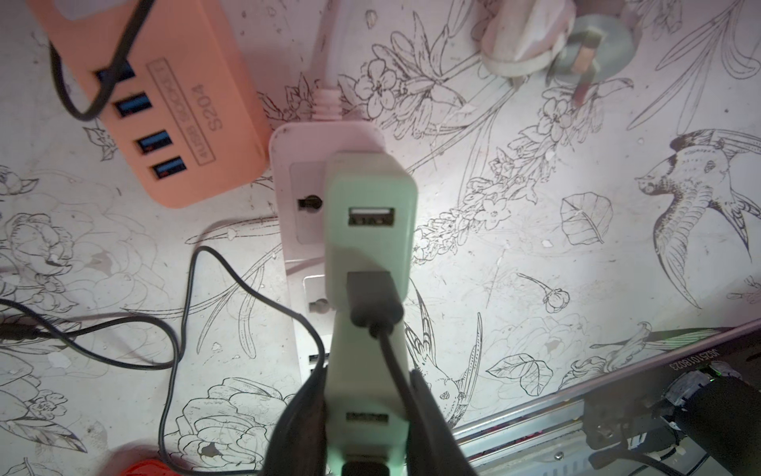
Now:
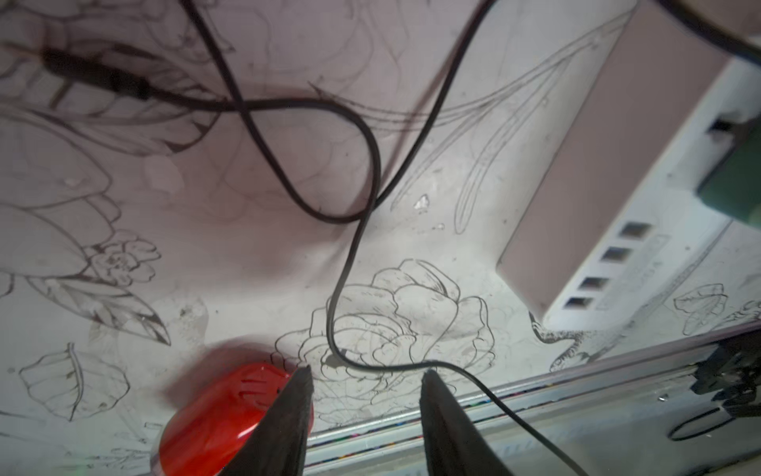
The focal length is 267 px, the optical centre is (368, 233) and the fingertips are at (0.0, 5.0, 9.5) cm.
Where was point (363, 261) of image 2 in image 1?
[195, 384]
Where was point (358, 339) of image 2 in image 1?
[219, 434]
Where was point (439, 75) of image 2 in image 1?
[187, 289]
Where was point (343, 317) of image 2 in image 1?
[199, 420]
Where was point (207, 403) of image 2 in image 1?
out of view
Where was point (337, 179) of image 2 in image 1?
[156, 344]
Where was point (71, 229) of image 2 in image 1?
[16, 394]
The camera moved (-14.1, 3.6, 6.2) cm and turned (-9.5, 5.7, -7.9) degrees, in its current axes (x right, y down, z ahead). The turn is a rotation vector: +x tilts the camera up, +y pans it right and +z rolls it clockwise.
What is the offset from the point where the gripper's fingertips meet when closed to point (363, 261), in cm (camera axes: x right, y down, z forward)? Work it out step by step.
Same point in image 1: (195, 384)
Lens distortion: small
Without the rotation = (195, 384) rotated by (9.5, -5.7, 7.9) degrees = (152, 313)
Shift in x = 152 - 363 = -211 px
Pixels from centre = 152 - 368 = -216 px
Depth = (focal length × move right - pixels from centre × move ahead) / shift = (267 × (-14.1) - (-216) × 6.2) / (-211) = (-3764.7 - (-1339.2)) / (-211) = -2425.5 / (-211) = 11.5 cm
Right of the camera = (x - centre x) × depth / focal length = (363 - 368) × 11.5 / 267 = -0.2 cm
Down from the camera = (y - centre y) × depth / focal length = (261 - 233) × 11.5 / 267 = 1.2 cm
From the fingertips = (right, down, depth) - fingertips = (-0.2, 1.2, 11.5) - (0.0, 5.0, 9.5) = (-0.2, -3.8, 2.0) cm
Would closing now pinch that exact spot? no
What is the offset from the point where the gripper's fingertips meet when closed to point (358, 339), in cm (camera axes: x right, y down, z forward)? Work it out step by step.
Same point in image 1: (219, 434)
Lens distortion: small
Without the rotation = (219, 434) rotated by (9.5, -5.7, 7.9) degrees = (176, 360)
Shift in x = 176 - 358 = -182 px
Pixels from centre = 176 - 368 = -192 px
Depth = (focal length × move right - pixels from centre × move ahead) / shift = (267 × (-14.1) - (-192) × 6.2) / (-182) = (-3764.7 - (-1190.4)) / (-182) = -2574.3 / (-182) = 14.1 cm
Right of the camera ≈ -0.5 cm
Down from the camera ≈ 5.2 cm
From the fingertips = (right, down, depth) - fingertips = (-0.5, 5.2, 14.1) - (0.0, 5.0, 9.5) = (-0.5, 0.2, 4.6) cm
Would closing now pinch that exact spot? no
